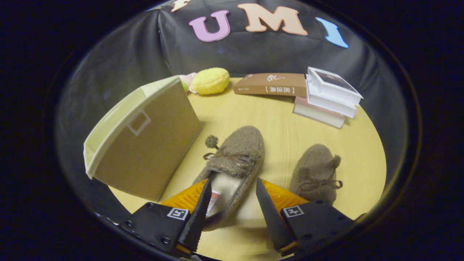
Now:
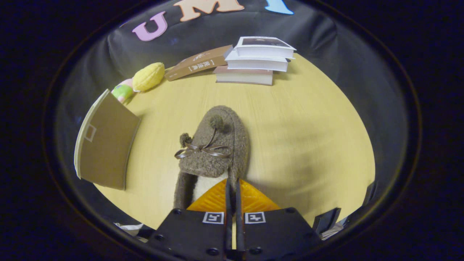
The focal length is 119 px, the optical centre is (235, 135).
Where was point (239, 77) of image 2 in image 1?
[317, 114]
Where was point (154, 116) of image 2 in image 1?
[218, 128]
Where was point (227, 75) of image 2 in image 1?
[305, 108]
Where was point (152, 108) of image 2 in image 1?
[215, 118]
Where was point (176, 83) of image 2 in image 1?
[245, 99]
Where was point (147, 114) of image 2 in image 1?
[209, 123]
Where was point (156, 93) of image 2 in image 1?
[218, 102]
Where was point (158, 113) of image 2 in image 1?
[226, 126]
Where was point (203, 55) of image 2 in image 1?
[277, 78]
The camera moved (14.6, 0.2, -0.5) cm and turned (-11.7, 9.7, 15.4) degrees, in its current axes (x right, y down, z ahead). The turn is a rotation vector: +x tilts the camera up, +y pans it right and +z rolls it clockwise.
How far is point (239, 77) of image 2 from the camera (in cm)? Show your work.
Same point in image 1: (317, 114)
Lens distortion: too large to triangulate
Depth by eye ≈ 29.9 cm
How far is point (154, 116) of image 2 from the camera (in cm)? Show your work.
Same point in image 1: (218, 128)
Lens distortion: too large to triangulate
Depth by eye ≈ 30.5 cm
